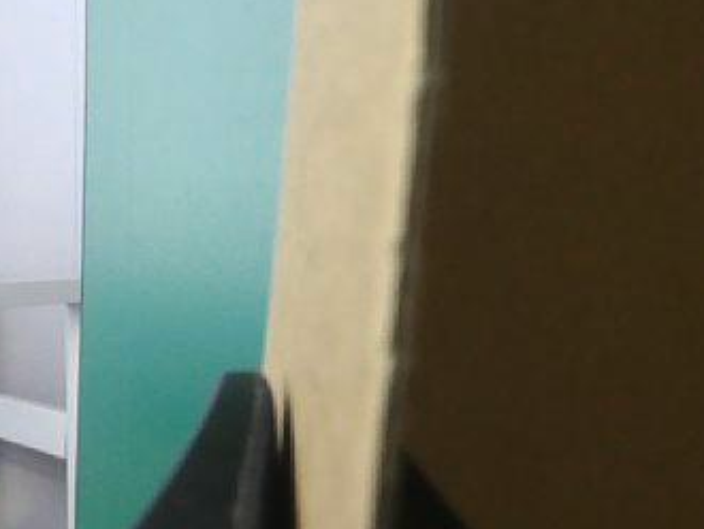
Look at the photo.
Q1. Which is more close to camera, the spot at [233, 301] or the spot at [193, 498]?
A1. The spot at [193, 498]

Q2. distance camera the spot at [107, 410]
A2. 57.1 cm

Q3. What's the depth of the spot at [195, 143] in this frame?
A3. 49.8 cm

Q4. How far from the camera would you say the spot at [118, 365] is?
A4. 56.3 cm

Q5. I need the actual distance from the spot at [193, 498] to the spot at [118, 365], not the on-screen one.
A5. 48.7 cm

